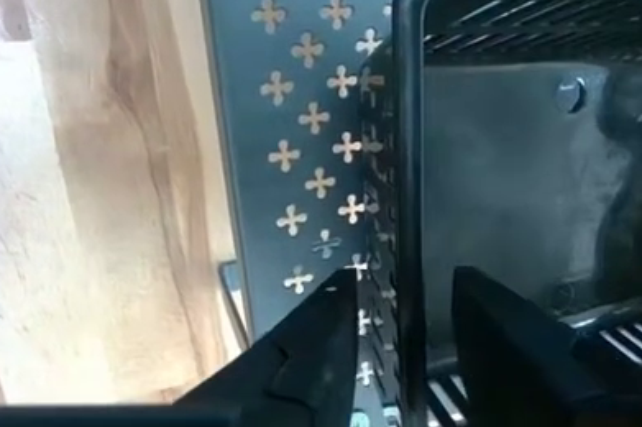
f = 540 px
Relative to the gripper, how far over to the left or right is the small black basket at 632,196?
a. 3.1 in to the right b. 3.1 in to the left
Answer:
a
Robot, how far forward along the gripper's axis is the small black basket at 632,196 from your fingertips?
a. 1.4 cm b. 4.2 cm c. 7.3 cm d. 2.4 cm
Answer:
c
